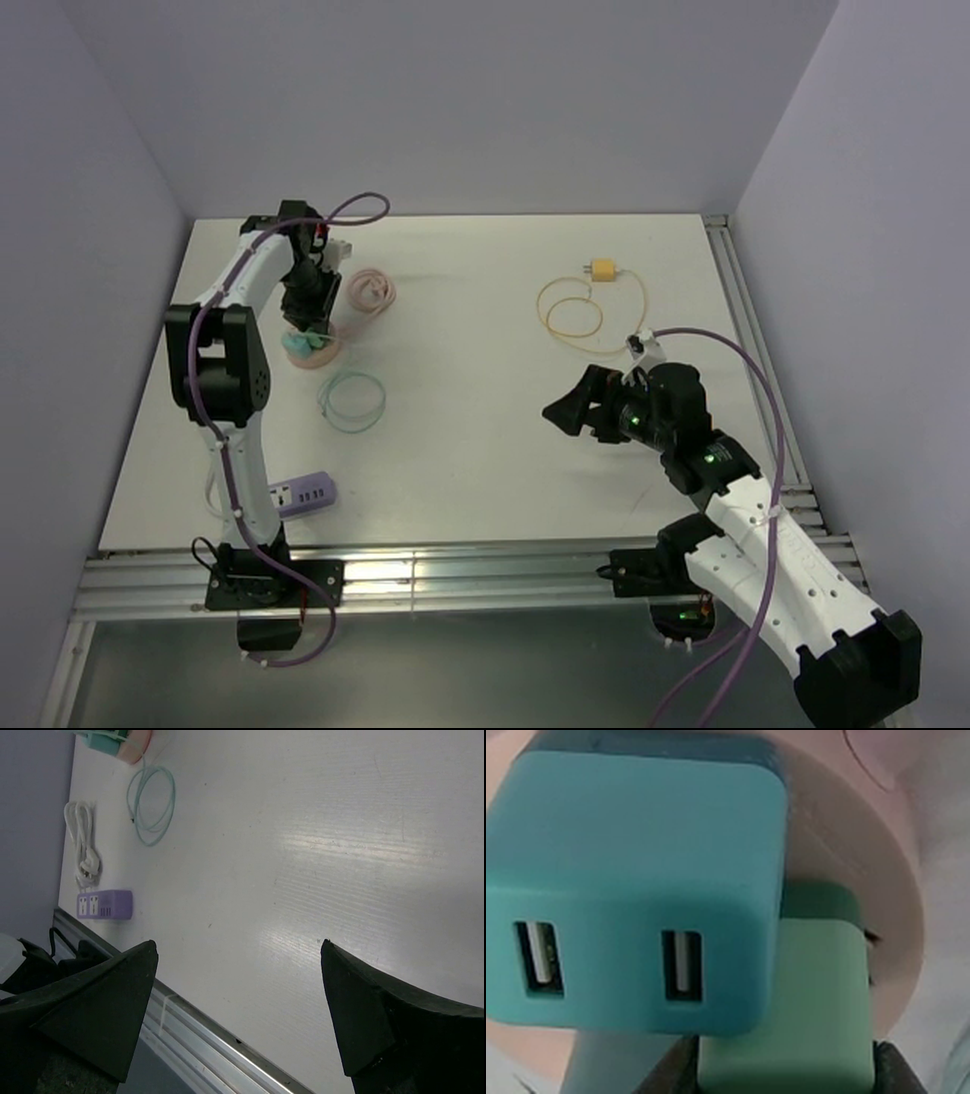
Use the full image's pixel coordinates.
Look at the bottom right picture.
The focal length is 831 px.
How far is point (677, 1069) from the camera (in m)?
0.123
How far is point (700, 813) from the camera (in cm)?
11.0
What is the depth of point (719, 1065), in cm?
11.8
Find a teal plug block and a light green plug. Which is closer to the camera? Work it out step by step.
Teal plug block: pixel (624, 902), depth ≈ 10.1 cm
Light green plug: pixel (784, 1020), depth ≈ 12.3 cm
Comparison: 10.1 < 12.3
Closer: teal plug block
